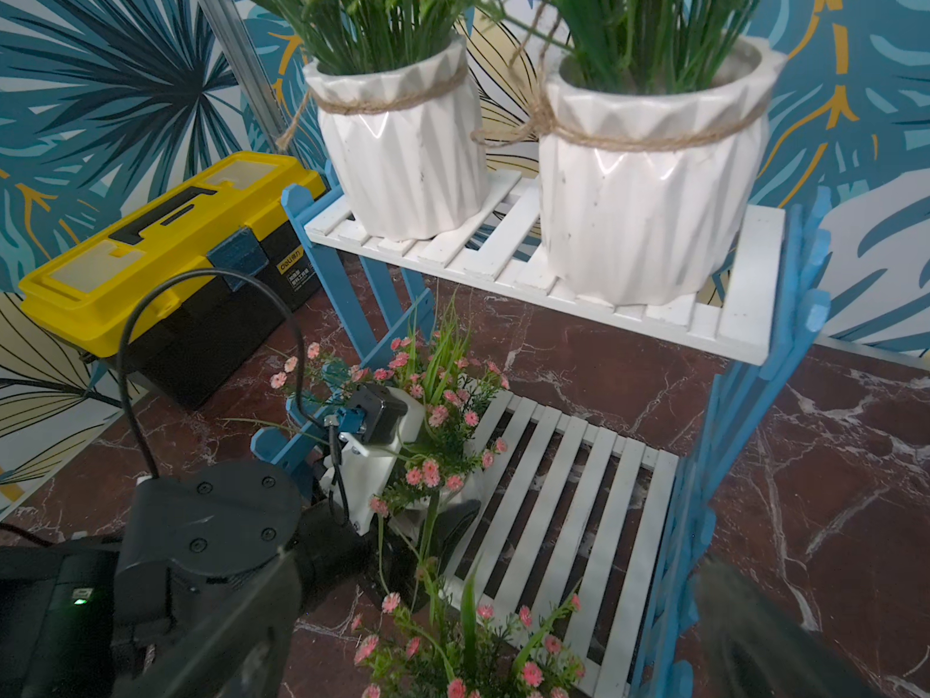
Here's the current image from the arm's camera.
(1) How far off is the pink plant at column 532, row 675 from the hand's fingertips?
Solution: 0.169 m
(2) Looking at the image, how far left or right of the fingertips is the white pot at column 411, row 168?
Solution: 0.045 m to the left
(3) up or down, end-effector frame, gripper line to the white pot at column 411, row 168, how far
Solution: 0.075 m up
